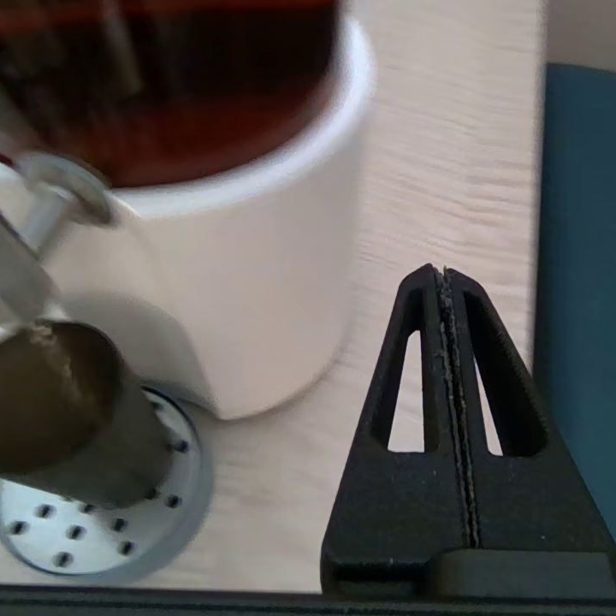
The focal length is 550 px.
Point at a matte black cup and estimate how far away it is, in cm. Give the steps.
Pixel: (61, 433)
Edges: (44, 489), (90, 327)
Apparent size = sqrt((90 - 44)^2 + (489 - 327)^2) = 168 px
Real size ≈ 7.6 cm
Depth = focal length * real size / apparent size = 550 * 7.6 / 168 = 24.9 cm
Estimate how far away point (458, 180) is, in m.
0.553
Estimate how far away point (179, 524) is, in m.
0.325
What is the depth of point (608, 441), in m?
0.725
